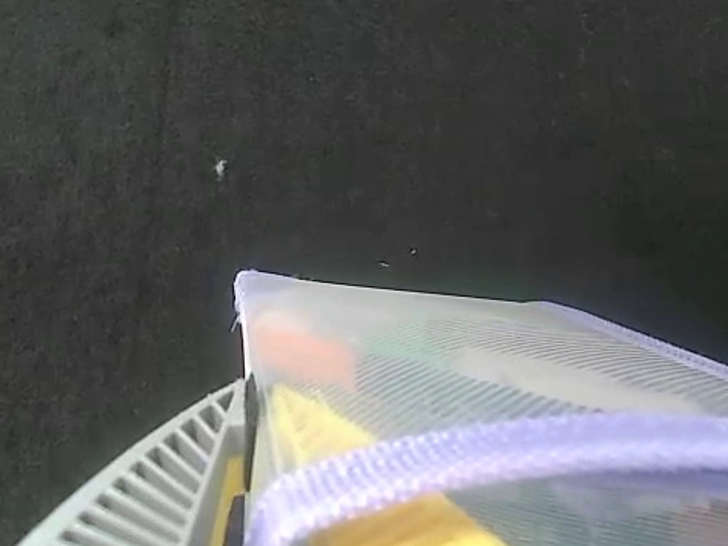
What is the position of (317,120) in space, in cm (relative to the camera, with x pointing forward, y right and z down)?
(31.9, -2.1, -6.9)

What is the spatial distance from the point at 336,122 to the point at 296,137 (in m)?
0.020

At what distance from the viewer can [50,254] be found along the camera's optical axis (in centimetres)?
29.8

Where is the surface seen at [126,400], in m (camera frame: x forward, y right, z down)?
(0.294, -0.101, 0.055)

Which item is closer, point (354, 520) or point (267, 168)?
point (354, 520)

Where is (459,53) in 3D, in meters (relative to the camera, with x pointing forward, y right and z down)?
(0.328, 0.043, -0.101)

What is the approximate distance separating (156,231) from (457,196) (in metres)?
0.135

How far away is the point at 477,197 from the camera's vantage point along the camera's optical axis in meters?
0.319

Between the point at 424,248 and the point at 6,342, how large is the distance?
186mm

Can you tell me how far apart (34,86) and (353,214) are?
153 mm

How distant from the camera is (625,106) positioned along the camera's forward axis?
0.329 metres

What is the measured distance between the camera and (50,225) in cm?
30.0

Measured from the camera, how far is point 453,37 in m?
0.329

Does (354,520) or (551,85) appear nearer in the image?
(354,520)

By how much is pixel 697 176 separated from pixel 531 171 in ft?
0.245

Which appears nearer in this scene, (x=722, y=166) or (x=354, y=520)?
(x=354, y=520)

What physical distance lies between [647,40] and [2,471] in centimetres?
34.4

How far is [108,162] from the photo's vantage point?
0.307 metres

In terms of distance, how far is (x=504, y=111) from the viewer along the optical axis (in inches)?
12.82

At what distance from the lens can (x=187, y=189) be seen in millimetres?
309

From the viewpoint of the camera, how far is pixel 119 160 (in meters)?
0.307
